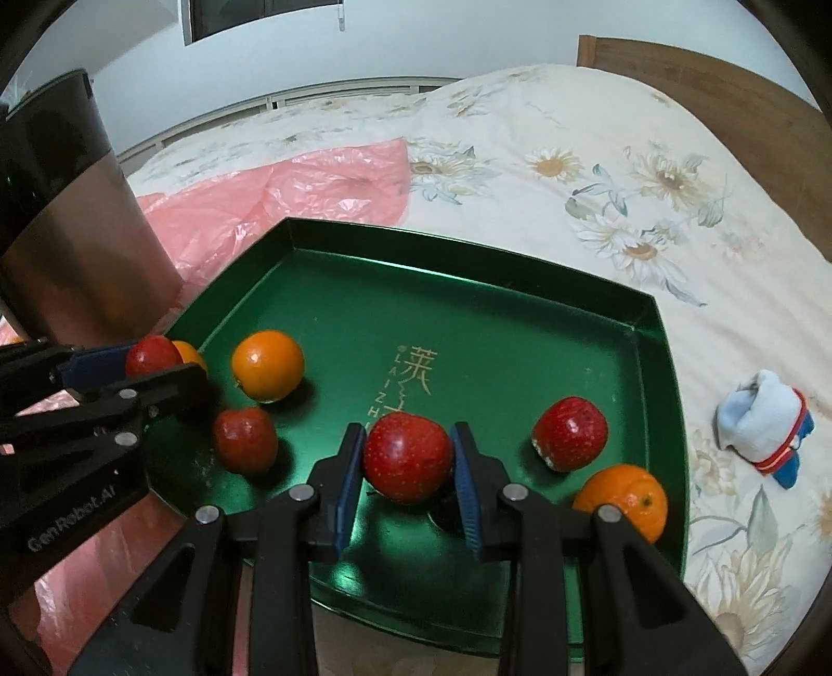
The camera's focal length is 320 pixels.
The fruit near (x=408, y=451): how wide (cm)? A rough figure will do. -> 3 cm
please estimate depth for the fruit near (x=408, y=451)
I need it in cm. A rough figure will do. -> 9 cm
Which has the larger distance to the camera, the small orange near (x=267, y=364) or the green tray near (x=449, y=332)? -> the green tray
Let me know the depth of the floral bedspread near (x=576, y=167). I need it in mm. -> 353 mm
